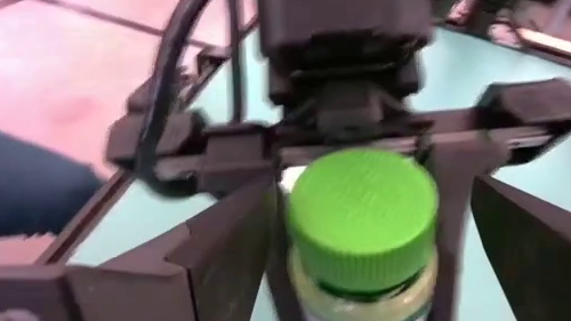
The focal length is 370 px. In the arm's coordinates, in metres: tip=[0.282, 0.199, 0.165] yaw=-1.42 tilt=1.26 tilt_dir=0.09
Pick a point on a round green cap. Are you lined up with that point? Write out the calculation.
Round green cap: pixel (362, 206)
Spot straight below the gripper: (373, 188)
Gap right in the picture ≈ -0.003 m
Gap up in the picture ≈ -0.008 m
Picture right, in the arm's axes = (cos(yaw), sin(yaw)) = (cos(-1.42), sin(-1.42)) = (0.150, -0.989)
Picture up, in the arm's axes = (-sin(yaw), cos(yaw)) = (0.989, 0.150)
Move = gap right · picture right + gap up · picture up = -0.003 · (0.150, -0.989) + (-0.008) · (0.989, 0.150) = (-0.008, 0.002) m
Target = tip + move = (0.282, 0.199) + (-0.008, 0.002) = (0.274, 0.201) m
Distance to move = √((-0.008)² + 0.002²) = 0.008 m
Lined up (within 0.02 m)? 0.008 < 0.02, so yes
